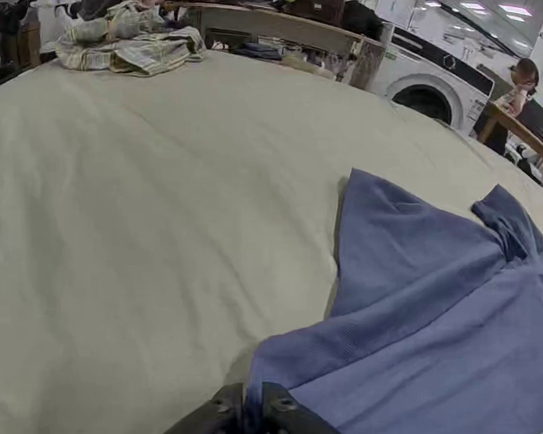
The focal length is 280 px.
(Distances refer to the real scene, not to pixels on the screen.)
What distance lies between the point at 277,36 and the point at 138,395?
1.475 metres

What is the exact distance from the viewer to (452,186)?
0.404m

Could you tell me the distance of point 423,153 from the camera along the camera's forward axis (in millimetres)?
474

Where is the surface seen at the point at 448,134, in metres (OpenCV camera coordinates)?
(0.514, -0.257, 0.704)

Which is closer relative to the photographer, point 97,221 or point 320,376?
point 320,376

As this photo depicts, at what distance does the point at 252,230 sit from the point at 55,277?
14.6cm

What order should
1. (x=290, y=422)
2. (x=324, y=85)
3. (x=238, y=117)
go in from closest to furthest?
(x=290, y=422)
(x=238, y=117)
(x=324, y=85)

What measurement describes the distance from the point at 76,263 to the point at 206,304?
0.308 ft

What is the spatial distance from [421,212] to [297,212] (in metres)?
0.148

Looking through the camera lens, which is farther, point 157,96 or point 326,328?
point 157,96

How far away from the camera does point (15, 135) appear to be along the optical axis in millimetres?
248

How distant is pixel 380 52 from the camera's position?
107.6 centimetres

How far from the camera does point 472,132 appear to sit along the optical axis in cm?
118.9

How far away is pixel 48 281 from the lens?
138 millimetres

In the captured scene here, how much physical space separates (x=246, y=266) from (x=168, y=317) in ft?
0.208

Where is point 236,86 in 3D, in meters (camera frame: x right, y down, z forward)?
(-0.059, -0.245, 0.487)

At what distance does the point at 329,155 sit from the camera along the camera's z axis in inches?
13.52

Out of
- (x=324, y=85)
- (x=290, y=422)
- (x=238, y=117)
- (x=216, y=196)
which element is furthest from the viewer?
(x=324, y=85)

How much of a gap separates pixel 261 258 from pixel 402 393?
13.2cm

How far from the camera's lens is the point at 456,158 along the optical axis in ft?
1.766

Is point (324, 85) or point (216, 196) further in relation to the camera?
point (324, 85)

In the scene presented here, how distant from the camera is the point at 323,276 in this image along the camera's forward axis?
0.645ft

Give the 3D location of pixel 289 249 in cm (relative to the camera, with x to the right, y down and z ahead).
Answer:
(1.4, 2.4, 20.8)
